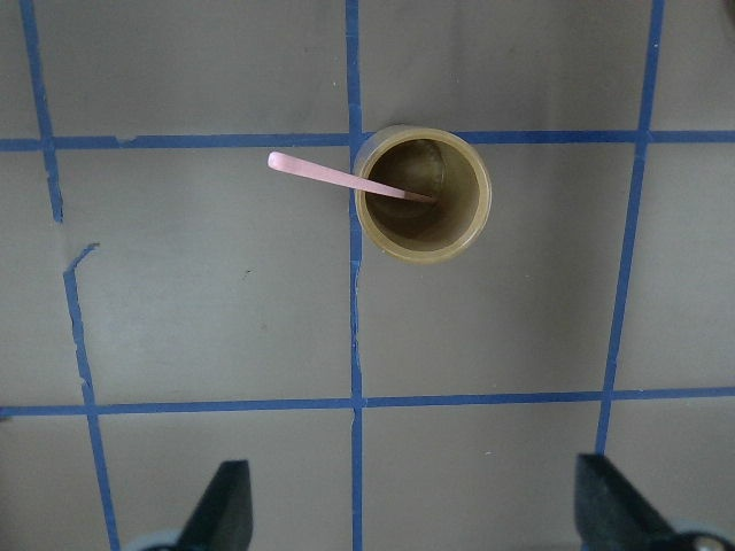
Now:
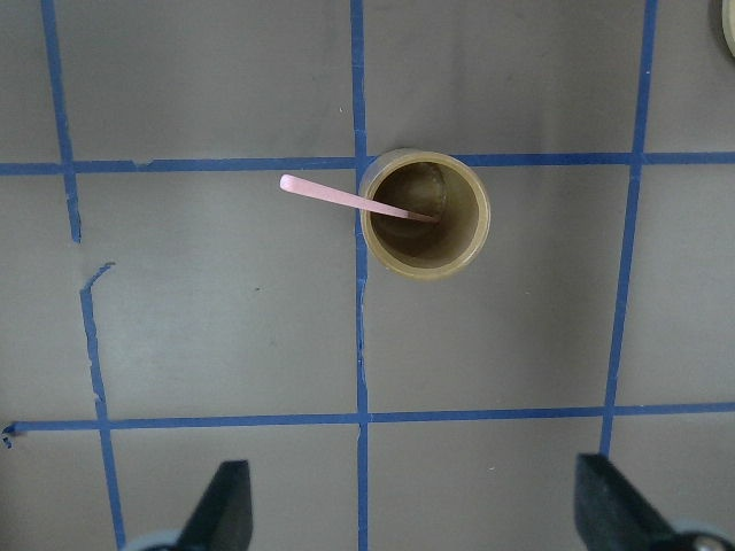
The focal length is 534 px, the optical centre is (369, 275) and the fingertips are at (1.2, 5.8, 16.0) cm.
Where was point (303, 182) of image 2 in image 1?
[293, 160]
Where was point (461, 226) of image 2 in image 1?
[460, 207]
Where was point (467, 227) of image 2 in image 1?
[467, 208]
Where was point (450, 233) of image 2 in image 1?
[449, 214]
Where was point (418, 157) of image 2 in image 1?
[416, 134]
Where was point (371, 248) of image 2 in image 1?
[366, 230]
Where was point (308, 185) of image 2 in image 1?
[298, 163]
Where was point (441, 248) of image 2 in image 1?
[439, 230]
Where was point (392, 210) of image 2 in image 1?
[388, 190]
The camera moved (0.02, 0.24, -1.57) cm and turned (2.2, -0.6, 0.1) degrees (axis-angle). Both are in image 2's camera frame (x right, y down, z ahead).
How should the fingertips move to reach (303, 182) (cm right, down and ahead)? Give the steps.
In image 1: (293, 160)
Lens distortion: small
Without the rotation = (293, 160) rotated by (-2.2, 0.6, -0.1) degrees = (299, 182)
Shift in x = 299 - 303 = -4 px, too small to triangulate
Depth: about 25.2 cm
Right of the camera = (x - centre x) * depth / focal length = (303 - 369) * 25.2 / 534 = -3.1 cm
Down from the camera = (y - centre y) * depth / focal length = (182 - 275) * 25.2 / 534 = -4.4 cm
From the fingertips = (right, down, depth) - fingertips = (-3.1, -4.4, 25.2) - (1.2, 5.8, 16.0) = (-4.3, -10.2, 9.2) cm
Is that point where the fingertips would close? no
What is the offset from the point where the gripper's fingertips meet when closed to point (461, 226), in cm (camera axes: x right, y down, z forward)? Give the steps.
In image 1: (460, 207)
Lens distortion: small
Without the rotation = (460, 207) rotated by (-2.2, 0.6, -0.1) degrees = (465, 227)
Shift in x = 465 - 461 = 4 px, too small to triangulate
Depth: about 38.2 cm
Right of the camera = (x - centre x) * depth / focal length = (461 - 369) * 38.2 / 534 = 6.6 cm
Down from the camera = (y - centre y) * depth / focal length = (226 - 275) * 38.2 / 534 = -3.5 cm
From the fingertips = (right, down, depth) - fingertips = (6.6, -3.5, 38.2) - (1.2, 5.8, 16.0) = (5.4, -9.3, 22.2) cm
Is that point where the fingertips would close? no
